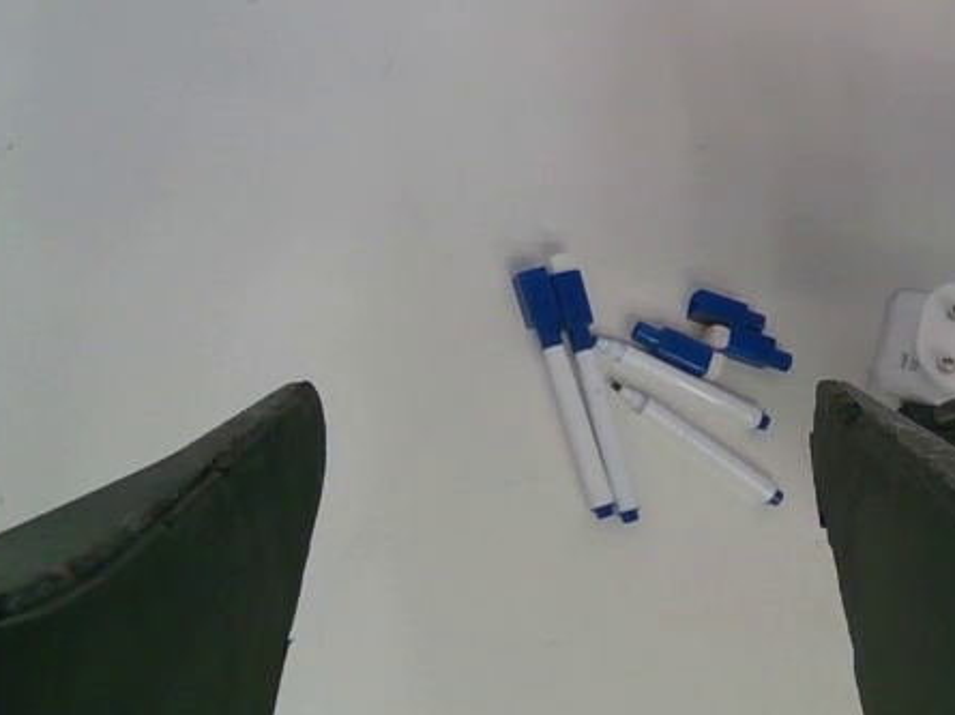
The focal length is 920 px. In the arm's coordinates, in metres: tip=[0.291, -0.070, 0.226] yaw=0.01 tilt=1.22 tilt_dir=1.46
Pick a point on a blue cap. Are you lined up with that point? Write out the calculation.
Blue cap: pixel (537, 303)
Where the gripper would land if it went straight down: (401, 516)
Offset right in the image ≈ 0.050 m
Offset up in the image ≈ 0.084 m
Image right, in the arm's axes = (cos(yaw), sin(yaw)) = (cos(0.01), sin(0.01)) = (1.000, 0.010)
Image up, in the arm's axes = (-sin(yaw), cos(yaw)) = (-0.010, 1.000)
Move = offset right * image right + offset up * image up = 0.050 * (1.000, 0.010) + 0.084 * (-0.010, 1.000) = (0.049, 0.085) m
Target = tip + move = (0.291, -0.070) + (0.049, 0.085) = (0.340, 0.015) m
Distance to move = sqrt(0.049^2 + 0.085^2) = 0.098 m
Lined up (within 0.02 m)? 0.098 >= 0.02, so no
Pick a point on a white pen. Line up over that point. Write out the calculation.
White pen: pixel (728, 460)
Where the gripper would land if it went straight down: (401, 516)
Offset right in the image ≈ 0.134 m
Offset up in the image ≈ 0.025 m
Image right, in the arm's axes = (cos(yaw), sin(yaw)) = (cos(0.01), sin(0.01)) = (1.000, 0.010)
Image up, in the arm's axes = (-sin(yaw), cos(yaw)) = (-0.010, 1.000)
Move = offset right * image right + offset up * image up = 0.134 * (1.000, 0.010) + 0.025 * (-0.010, 1.000) = (0.134, 0.026) m
Target = tip + move = (0.291, -0.070) + (0.134, 0.026) = (0.425, -0.044) m
Distance to move = sqrt(0.134^2 + 0.026^2) = 0.136 m
Lined up before moving (within 0.02 m)? 0.136 >= 0.02, so no
